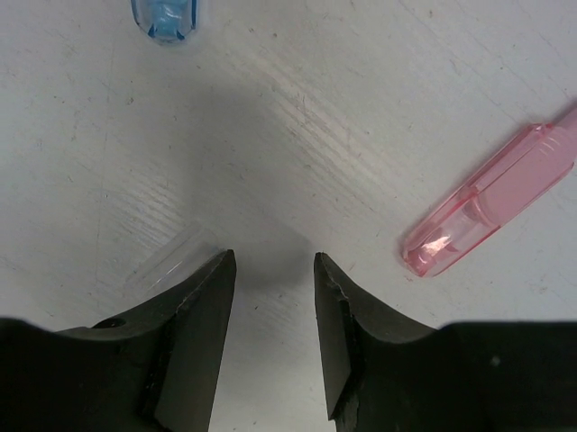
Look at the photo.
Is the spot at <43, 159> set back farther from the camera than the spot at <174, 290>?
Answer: Yep
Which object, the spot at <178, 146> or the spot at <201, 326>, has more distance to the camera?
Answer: The spot at <178, 146>
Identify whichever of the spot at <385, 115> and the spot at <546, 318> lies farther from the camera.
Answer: The spot at <546, 318>
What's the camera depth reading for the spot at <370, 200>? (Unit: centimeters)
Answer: 15.4 cm
